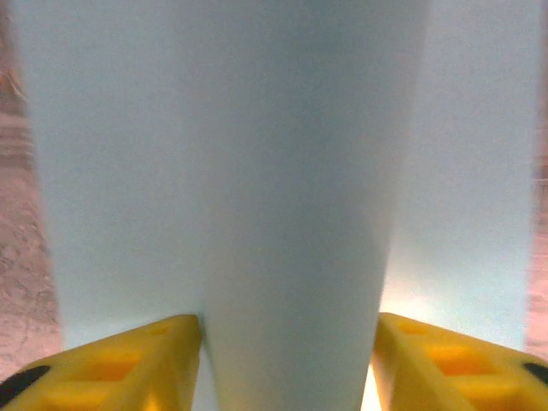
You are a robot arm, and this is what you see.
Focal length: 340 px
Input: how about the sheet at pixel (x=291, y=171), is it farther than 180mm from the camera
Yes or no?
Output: no
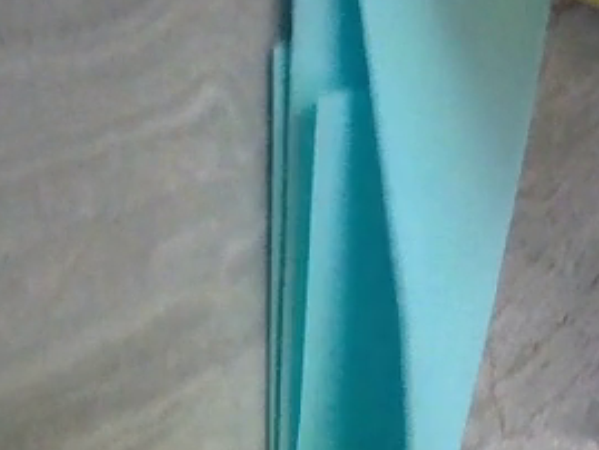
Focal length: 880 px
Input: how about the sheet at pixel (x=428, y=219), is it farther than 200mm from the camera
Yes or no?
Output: no
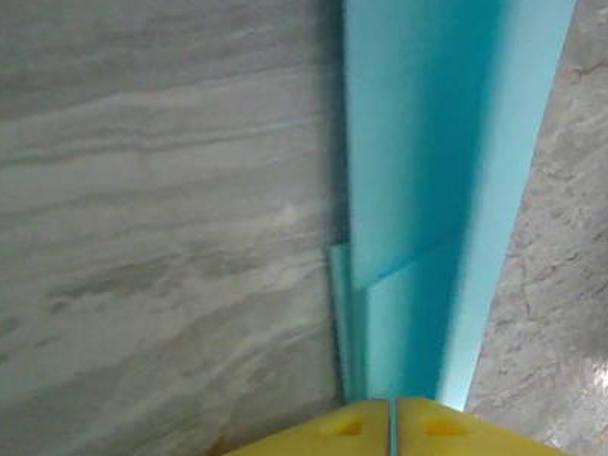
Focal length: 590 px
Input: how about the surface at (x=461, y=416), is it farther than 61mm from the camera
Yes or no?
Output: yes
